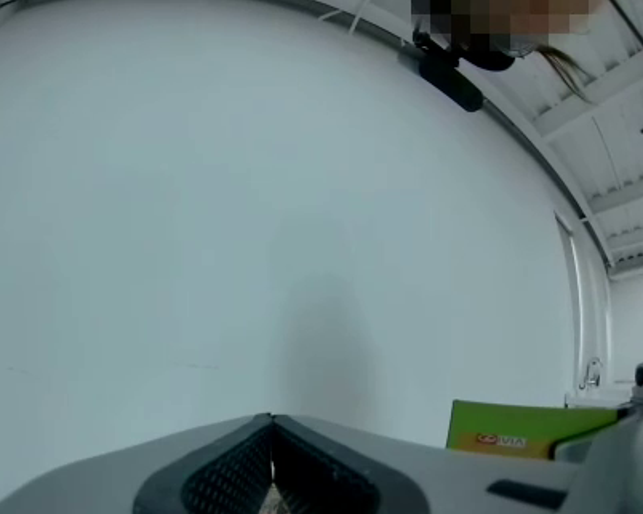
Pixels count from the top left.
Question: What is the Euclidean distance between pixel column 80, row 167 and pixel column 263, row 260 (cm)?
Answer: About 50.9 cm.

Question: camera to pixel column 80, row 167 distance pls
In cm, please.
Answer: That's 39.3 cm.

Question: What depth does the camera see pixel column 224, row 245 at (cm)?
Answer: Looks like 49.3 cm.

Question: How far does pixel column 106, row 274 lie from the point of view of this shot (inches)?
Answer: Somewhere near 14.4 in.

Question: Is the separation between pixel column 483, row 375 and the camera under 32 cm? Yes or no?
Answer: No

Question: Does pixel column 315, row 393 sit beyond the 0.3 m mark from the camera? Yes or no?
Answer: Yes

